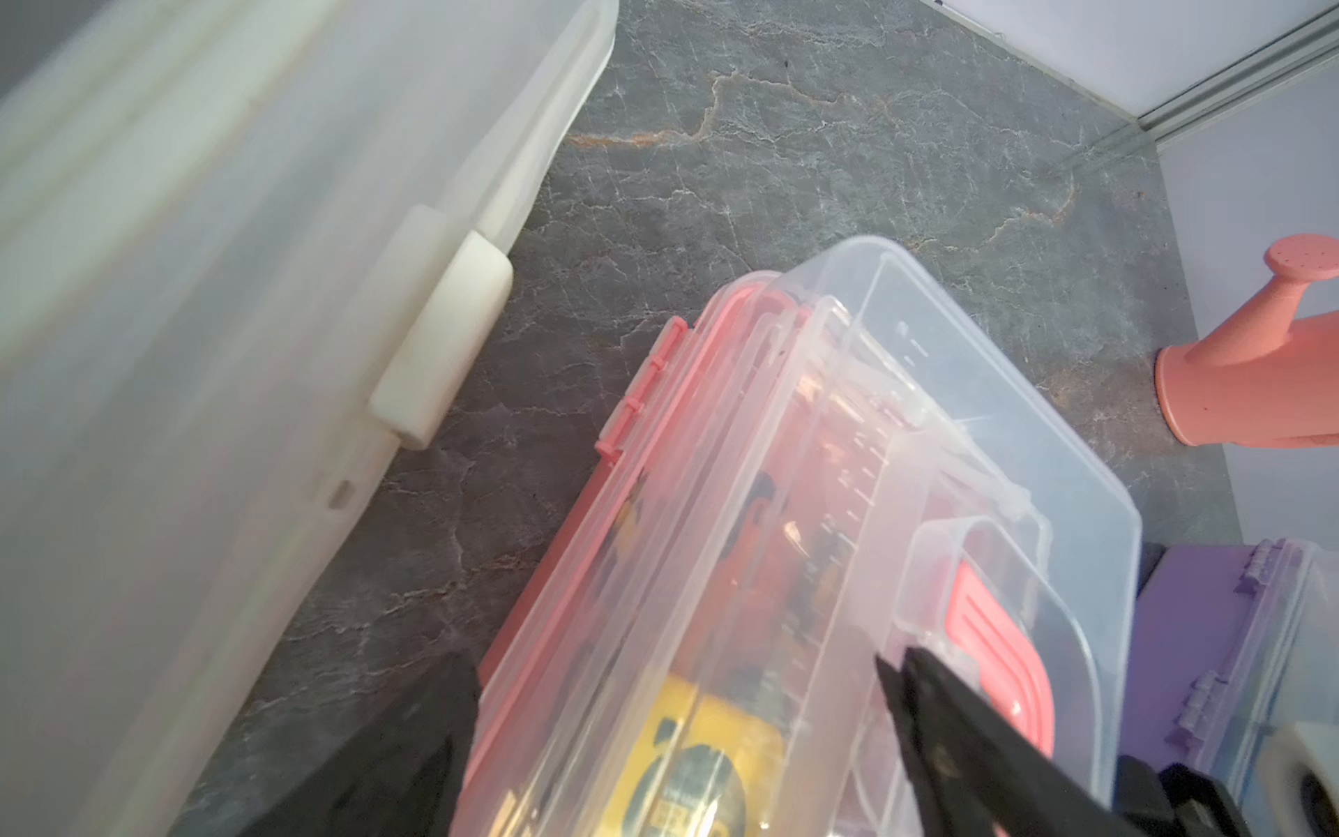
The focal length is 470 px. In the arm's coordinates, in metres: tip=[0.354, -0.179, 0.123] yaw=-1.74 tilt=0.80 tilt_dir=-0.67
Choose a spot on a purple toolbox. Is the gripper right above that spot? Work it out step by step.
Purple toolbox: at (1195, 630)
Going straight down, the gripper lands at: (554, 601)
Error right in the picture: about 0.421 m
Error up in the picture: about -0.040 m
Picture right, in the arm's axes = (cos(yaw), sin(yaw)) = (cos(-1.74), sin(-1.74)) = (-0.168, -0.986)
Picture up, in the arm's axes = (-sin(yaw), cos(yaw)) = (0.986, -0.168)
Move = error right * picture right + error up * picture up = 0.421 * (-0.168, -0.986) + (-0.040) * (0.986, -0.168) = (-0.110, -0.408) m
Goal = tip + move = (0.354, -0.179) + (-0.110, -0.408) = (0.244, -0.587) m
Length of the move = sqrt((-0.110)^2 + (-0.408)^2) = 0.423 m
Lined up (within 0.02 m)? 0.423 >= 0.02, so no
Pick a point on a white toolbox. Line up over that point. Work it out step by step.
White toolbox: at (217, 289)
Going straight down, the gripper lands at: (554, 601)
Error right in the picture: about -0.077 m
Error up in the picture: about 0.060 m
Picture right, in the arm's axes = (cos(yaw), sin(yaw)) = (cos(-1.74), sin(-1.74)) = (-0.168, -0.986)
Picture up, in the arm's axes = (-sin(yaw), cos(yaw)) = (0.986, -0.168)
Move = error right * picture right + error up * picture up = -0.077 * (-0.168, -0.986) + 0.060 * (0.986, -0.168) = (0.072, 0.066) m
Goal = tip + move = (0.354, -0.179) + (0.072, 0.066) = (0.426, -0.113) m
Length of the move = sqrt(0.072^2 + 0.066^2) = 0.098 m
Already lined up (within 0.02 m)? 0.098 >= 0.02, so no
